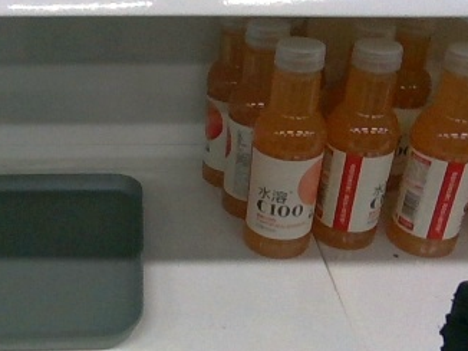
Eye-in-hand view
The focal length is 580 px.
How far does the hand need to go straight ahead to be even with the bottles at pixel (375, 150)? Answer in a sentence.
The forward distance from the fingertips along the gripper's axis to the bottles at pixel (375, 150) is 14.5in.
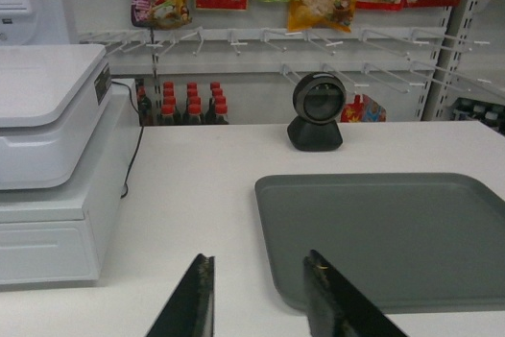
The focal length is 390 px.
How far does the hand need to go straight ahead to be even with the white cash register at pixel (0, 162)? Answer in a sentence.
The forward distance from the fingertips along the gripper's axis to the white cash register at pixel (0, 162) is 8.7in.
